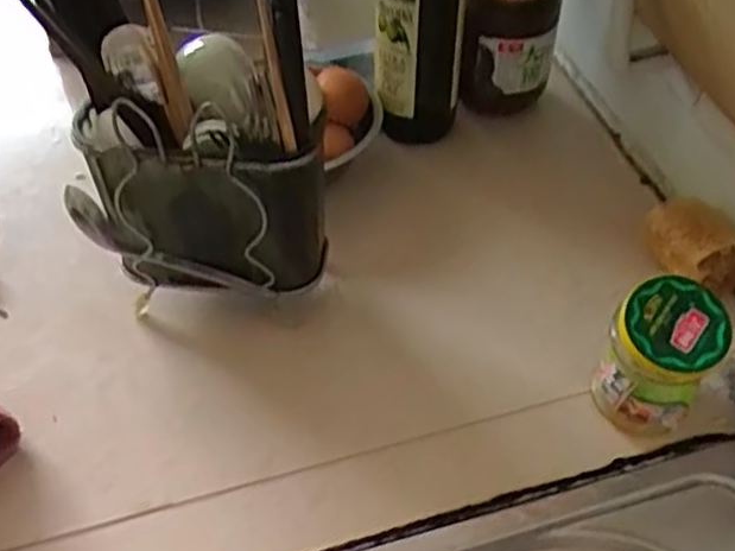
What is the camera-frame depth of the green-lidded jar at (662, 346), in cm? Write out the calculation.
Edge pixels: (704, 287), (609, 421)
Actual size across the view ≈ 10.5 cm
Size in the image = √((704 − 609)² + (421 − 287)²) = 164 px
Focal length ≈ 830 px
Distance = focal length × actual size ÷ size in the image = 830 × 10.5 ÷ 164 = 53.1 cm
